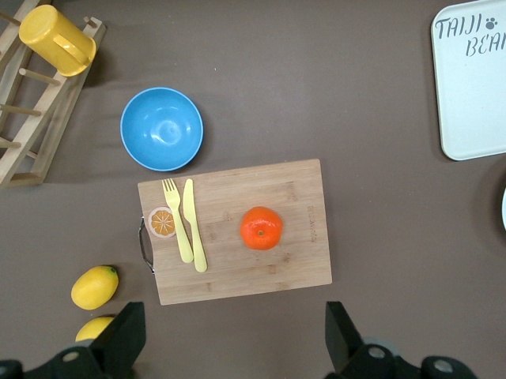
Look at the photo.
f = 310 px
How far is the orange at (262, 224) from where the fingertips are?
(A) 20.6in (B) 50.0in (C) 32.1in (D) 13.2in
D

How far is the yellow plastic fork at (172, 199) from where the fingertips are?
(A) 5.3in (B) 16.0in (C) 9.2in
B

